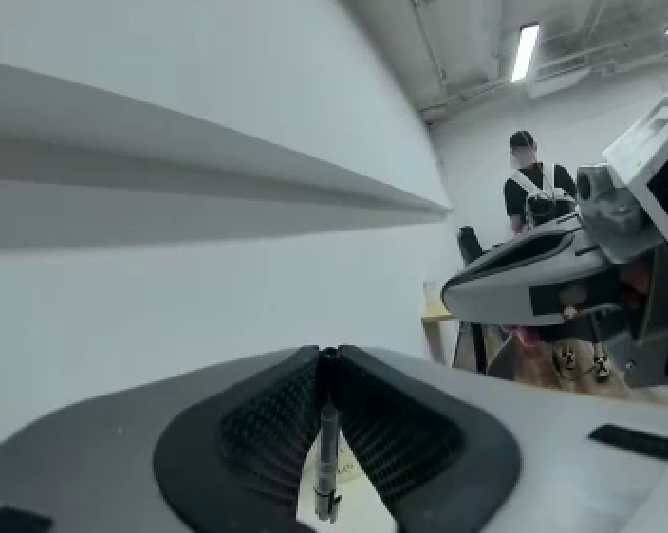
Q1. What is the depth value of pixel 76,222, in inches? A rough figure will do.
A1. 13 inches

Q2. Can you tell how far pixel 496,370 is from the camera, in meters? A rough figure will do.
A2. 1.13 meters

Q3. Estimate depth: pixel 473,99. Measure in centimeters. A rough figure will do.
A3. 409 centimeters

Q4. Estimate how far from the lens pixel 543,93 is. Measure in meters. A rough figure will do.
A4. 3.64 meters

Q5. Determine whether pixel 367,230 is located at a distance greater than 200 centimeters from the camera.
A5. no

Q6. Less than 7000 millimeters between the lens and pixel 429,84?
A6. yes

